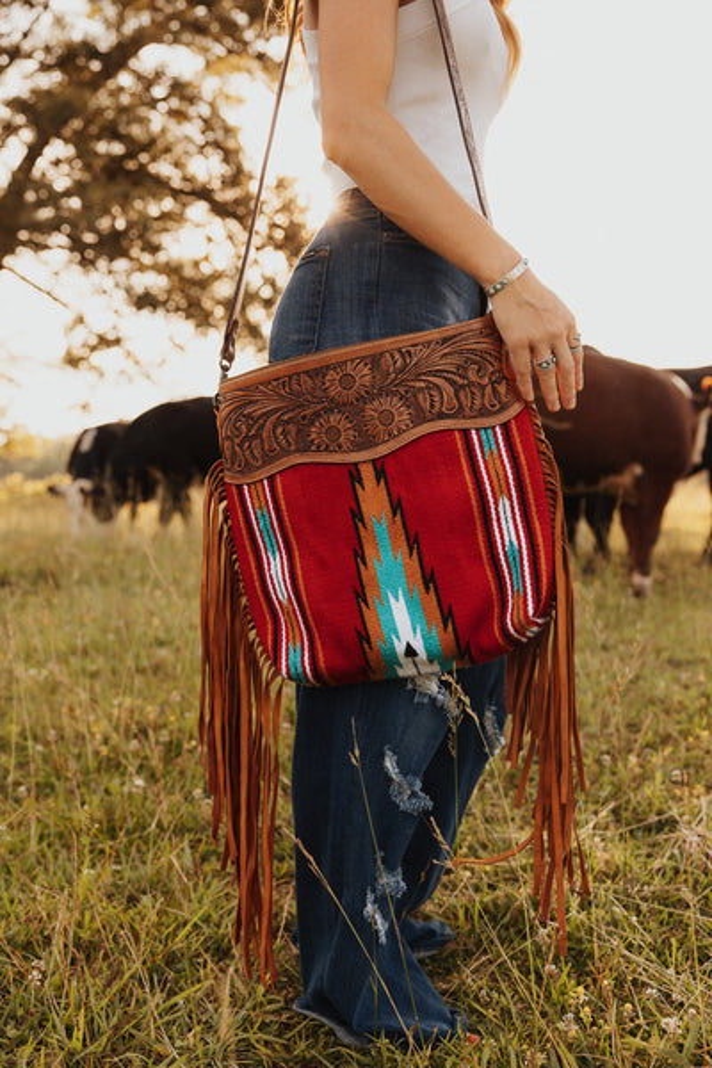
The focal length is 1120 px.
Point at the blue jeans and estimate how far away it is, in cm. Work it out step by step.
Location: (376, 732)
Endpoints: (355, 191), (383, 1031)
Size in the image = sqrt((383 - 355)^2 + (1031 - 191)^2) = 840 px
Physical size: about 118.7 cm
Depth = focal length * physical size / size in the image = 1120 * 118.7 / 840 = 158.3 cm
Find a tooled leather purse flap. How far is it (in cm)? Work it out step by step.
Location: (365, 401)
Endpoints: (223, 433), (504, 365)
Size in the image = sqrt((504 - 223)^2 + (433 - 365)^2) = 289 px
Physical size: about 37.3 cm
Depth = focal length * physical size / size in the image = 1120 * 37.3 / 289 = 144.6 cm
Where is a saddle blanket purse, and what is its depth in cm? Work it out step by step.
Location: (383, 566)
Endpoints: (271, 972), (415, 337)
Size in the image = sqrt((415 - 271)^2 + (972 - 337)^2) = 651 px
Physical size: about 85.5 cm
Depth = focal length * physical size / size in the image = 1120 * 85.5 / 651 = 147.1 cm
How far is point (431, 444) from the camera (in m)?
1.43
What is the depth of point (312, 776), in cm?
162.4
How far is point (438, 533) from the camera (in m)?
1.44
